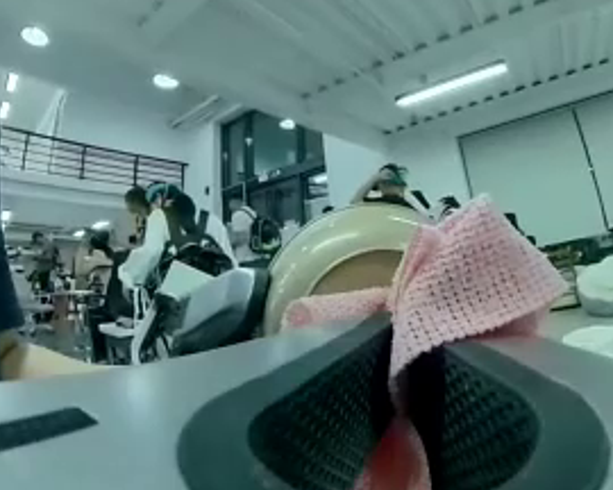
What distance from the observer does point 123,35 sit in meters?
2.326

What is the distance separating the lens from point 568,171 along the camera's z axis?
11.405 feet

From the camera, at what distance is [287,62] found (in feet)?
10.002

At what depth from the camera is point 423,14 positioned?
89.87 inches

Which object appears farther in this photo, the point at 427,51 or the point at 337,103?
the point at 337,103

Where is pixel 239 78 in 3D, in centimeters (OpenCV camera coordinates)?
(-71.5, -156.2, 311.0)

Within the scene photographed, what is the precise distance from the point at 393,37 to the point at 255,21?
4.120ft

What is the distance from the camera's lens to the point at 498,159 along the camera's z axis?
3.984 m

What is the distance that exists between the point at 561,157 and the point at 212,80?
13.903 feet

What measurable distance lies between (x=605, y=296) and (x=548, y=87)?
275.9 cm

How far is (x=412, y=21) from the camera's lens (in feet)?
7.860

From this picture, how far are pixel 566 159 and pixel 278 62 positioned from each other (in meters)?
3.758

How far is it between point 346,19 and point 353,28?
144mm

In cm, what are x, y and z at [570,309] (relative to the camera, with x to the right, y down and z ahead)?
(296.3, 95.2, 332.4)

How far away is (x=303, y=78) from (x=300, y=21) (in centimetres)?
94.7

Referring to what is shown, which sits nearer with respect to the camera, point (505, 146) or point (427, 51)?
point (427, 51)

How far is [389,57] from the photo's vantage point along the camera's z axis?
2.984 metres

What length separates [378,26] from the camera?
8.120 ft

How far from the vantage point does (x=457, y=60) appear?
2.699 m

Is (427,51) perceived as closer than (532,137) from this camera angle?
Yes

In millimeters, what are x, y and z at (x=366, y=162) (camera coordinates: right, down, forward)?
(866, -1206, 4921)
